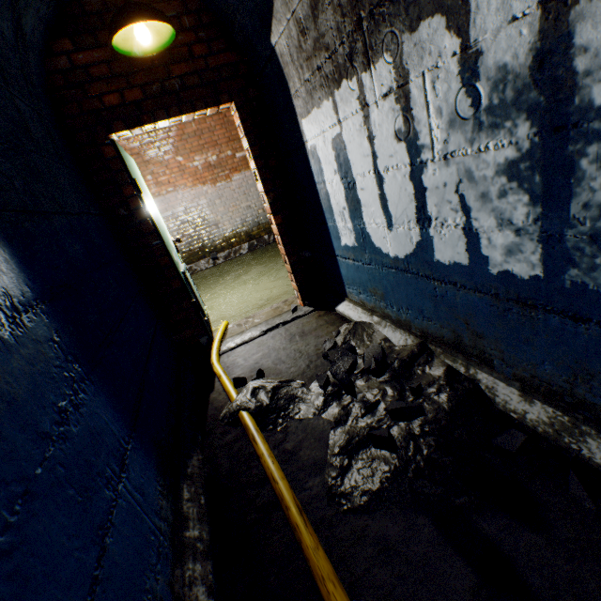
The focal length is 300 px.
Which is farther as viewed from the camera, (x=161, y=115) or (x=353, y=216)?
(x=161, y=115)

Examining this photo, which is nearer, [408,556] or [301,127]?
[408,556]

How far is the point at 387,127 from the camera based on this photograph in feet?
5.08

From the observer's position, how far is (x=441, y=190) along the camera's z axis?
4.60ft

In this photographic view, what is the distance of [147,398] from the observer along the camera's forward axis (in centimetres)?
168

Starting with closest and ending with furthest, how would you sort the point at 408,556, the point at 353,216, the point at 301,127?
the point at 408,556 → the point at 353,216 → the point at 301,127

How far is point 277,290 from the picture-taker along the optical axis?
19.0ft

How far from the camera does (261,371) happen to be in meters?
2.31

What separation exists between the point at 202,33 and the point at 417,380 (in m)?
3.18

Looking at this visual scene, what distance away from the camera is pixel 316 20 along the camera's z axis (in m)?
1.69

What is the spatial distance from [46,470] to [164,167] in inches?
285

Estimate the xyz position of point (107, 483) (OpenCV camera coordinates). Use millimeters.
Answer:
(-646, 611, 1006)

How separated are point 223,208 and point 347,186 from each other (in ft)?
19.5

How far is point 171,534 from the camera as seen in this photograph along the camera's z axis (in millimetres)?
1266

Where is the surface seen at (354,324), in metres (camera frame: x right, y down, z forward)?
(0.46, 0.20, 2.55)

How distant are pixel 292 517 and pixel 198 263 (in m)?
6.88

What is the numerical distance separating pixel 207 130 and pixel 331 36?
239 inches

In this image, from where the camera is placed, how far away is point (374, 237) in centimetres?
209

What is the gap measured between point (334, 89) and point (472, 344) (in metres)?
1.69

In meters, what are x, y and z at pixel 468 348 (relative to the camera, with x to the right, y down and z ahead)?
(0.94, 0.27, 1.69)

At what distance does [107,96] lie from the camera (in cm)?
238

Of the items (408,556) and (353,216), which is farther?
(353,216)

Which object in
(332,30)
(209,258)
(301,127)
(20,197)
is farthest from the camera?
(209,258)
